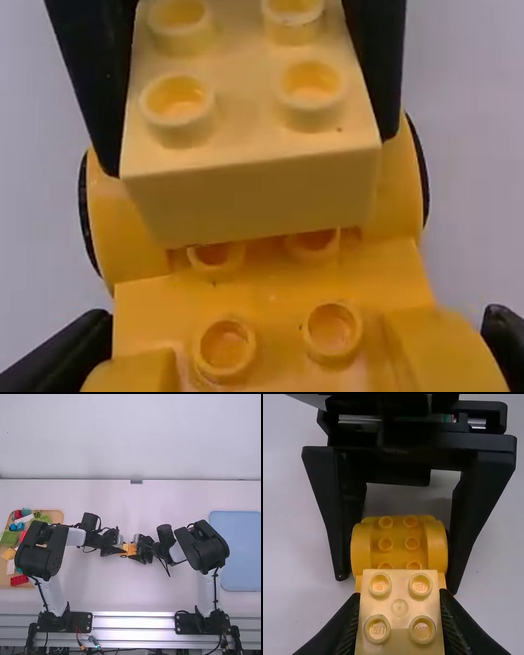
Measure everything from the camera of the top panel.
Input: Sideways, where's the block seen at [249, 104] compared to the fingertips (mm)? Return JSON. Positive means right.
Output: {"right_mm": -7}
